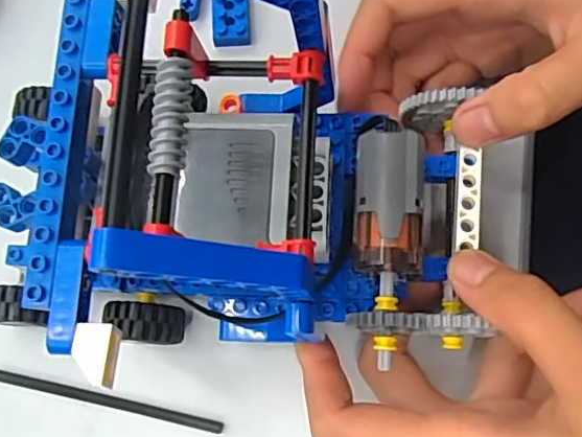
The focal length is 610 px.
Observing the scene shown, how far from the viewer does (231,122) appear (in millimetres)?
203

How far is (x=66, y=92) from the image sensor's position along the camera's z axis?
176mm

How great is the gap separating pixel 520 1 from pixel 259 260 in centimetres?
14.2

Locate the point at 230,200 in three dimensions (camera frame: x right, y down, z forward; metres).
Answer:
(-0.019, -0.006, 0.193)

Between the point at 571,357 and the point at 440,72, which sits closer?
the point at 571,357

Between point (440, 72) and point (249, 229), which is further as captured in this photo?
point (440, 72)

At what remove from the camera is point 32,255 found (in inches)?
6.46

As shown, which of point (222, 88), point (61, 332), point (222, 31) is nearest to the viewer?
point (61, 332)

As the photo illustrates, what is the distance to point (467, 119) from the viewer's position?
210mm

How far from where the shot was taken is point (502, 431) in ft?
0.57

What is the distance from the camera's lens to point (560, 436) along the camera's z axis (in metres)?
0.17

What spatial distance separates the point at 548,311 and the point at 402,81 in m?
0.12

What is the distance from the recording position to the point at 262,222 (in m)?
0.19

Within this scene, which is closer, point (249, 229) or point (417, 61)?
point (249, 229)

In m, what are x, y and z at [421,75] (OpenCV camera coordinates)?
(0.054, -0.059, 0.253)

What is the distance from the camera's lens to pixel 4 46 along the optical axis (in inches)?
10.86

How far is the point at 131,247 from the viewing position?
0.12 metres

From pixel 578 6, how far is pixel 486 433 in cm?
14.0

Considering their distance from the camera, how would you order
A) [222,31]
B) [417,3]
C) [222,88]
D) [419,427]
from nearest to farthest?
[419,427]
[417,3]
[222,88]
[222,31]

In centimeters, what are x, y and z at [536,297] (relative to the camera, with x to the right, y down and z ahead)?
(7.3, 2.3, 18.1)

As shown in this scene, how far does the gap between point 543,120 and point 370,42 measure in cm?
6.7

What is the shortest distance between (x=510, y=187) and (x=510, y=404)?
90mm
